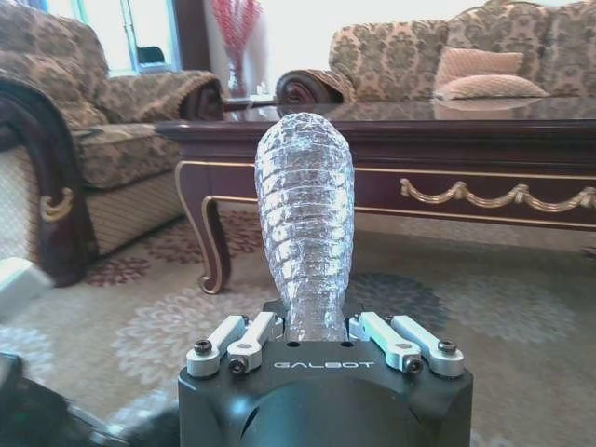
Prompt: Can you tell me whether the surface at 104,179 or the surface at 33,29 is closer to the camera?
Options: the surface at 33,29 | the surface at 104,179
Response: the surface at 104,179

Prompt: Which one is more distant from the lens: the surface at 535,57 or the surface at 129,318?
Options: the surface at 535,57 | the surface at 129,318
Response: the surface at 535,57

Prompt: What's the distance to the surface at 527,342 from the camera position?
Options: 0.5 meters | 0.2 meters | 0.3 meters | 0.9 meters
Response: 0.9 meters

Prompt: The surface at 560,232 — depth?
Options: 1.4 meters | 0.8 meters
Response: 1.4 meters

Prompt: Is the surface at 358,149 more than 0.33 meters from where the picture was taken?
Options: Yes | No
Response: Yes

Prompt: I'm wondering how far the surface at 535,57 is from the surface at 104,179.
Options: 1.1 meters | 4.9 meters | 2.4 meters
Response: 2.4 meters

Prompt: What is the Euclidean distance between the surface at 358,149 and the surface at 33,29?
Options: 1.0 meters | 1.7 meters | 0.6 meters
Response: 1.7 meters

